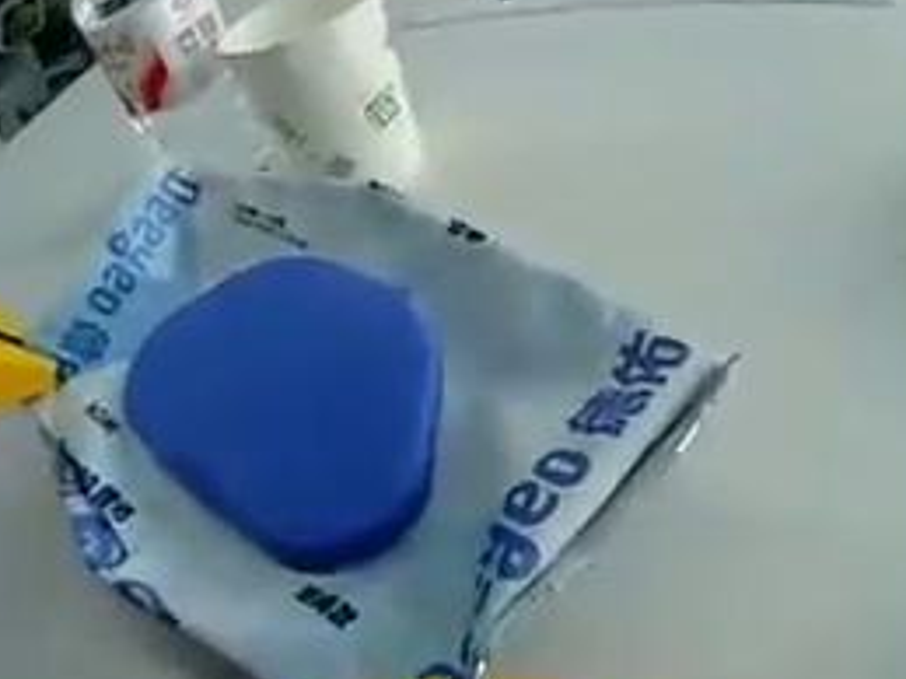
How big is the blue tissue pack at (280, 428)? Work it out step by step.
Actual size ≈ 8.1 cm
Opposite edges: (204, 505), (412, 297)
Size in the image = √((412 − 204)² + (505 − 297)²) = 294 px
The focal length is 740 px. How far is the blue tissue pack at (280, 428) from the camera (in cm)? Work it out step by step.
Depth = focal length × actual size / size in the image = 740 × 8.1 / 294 = 20.4 cm
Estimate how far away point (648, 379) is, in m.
0.174
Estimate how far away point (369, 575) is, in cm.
17.2
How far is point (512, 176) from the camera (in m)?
0.295
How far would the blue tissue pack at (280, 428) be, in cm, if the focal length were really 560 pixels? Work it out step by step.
Depth = focal length × actual size / size in the image = 560 × 8.1 / 294 = 15.4 cm
